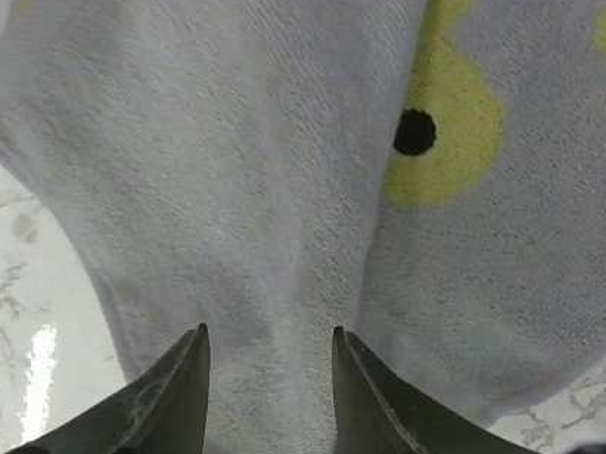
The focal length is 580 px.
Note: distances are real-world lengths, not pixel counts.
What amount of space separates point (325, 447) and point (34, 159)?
0.149 m

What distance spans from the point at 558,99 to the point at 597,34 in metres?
0.020

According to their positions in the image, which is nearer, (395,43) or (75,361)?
(395,43)

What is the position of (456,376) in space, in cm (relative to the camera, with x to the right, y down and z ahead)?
(5.5, 5.4, 20.6)

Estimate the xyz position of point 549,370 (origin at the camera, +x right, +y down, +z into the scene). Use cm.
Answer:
(8.3, 4.9, 19.6)

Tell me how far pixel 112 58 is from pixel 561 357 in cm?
18.6

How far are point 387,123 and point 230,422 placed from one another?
0.115 m

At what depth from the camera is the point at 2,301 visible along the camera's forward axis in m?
0.260

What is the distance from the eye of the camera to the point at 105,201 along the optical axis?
0.215m

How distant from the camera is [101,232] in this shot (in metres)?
0.216

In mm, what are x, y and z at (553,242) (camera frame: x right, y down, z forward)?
(79, 5, 186)

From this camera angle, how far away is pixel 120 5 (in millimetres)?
201

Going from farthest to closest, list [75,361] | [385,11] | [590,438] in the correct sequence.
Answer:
[75,361] > [590,438] > [385,11]

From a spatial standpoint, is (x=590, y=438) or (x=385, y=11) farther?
(x=590, y=438)

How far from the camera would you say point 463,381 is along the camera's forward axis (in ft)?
0.673

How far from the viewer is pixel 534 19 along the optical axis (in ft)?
0.568

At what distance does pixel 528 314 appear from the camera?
0.634 feet

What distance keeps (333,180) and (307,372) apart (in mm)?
64

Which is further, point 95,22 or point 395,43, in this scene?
point 95,22

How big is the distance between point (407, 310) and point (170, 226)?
9.2 cm

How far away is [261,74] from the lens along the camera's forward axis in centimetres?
18.8

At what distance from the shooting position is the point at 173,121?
0.206 m

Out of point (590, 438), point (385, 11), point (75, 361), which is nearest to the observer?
point (385, 11)
